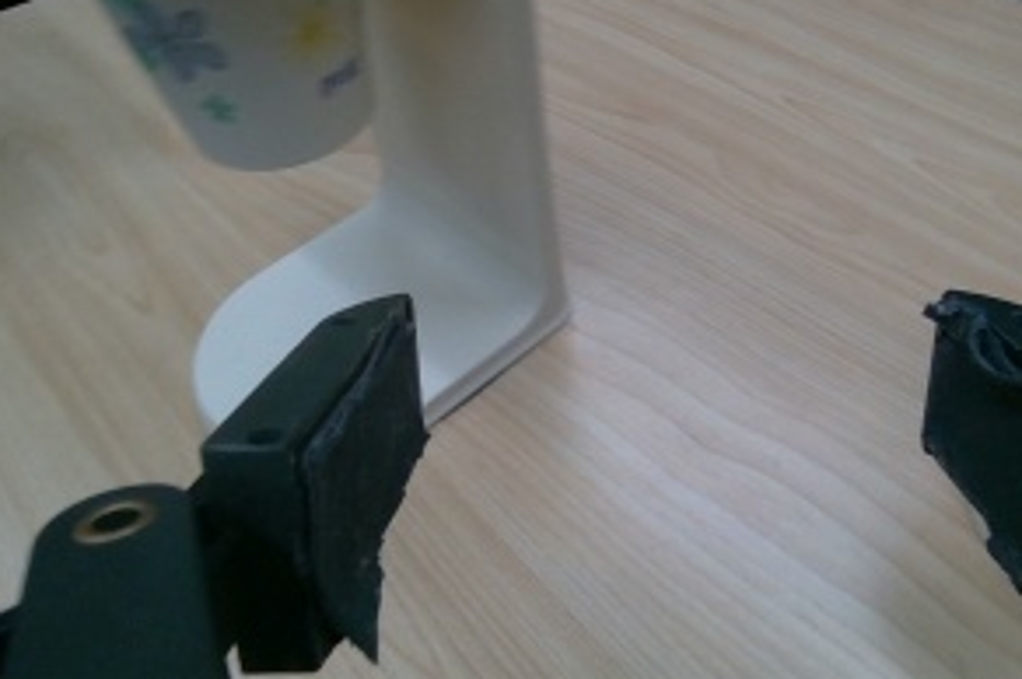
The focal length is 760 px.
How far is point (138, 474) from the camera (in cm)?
25.5
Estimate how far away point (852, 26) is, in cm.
44.1
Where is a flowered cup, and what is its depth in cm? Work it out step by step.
Position in the image: (260, 36)
Opposite edges: (150, 71), (362, 28)
Apparent span = sqrt((362 - 150)^2 + (71 - 28)^2) = 216 px
True span ≈ 5.1 cm
Depth = focal length * true span / apparent span = 760 * 5.1 / 216 = 17.9 cm
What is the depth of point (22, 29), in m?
0.461
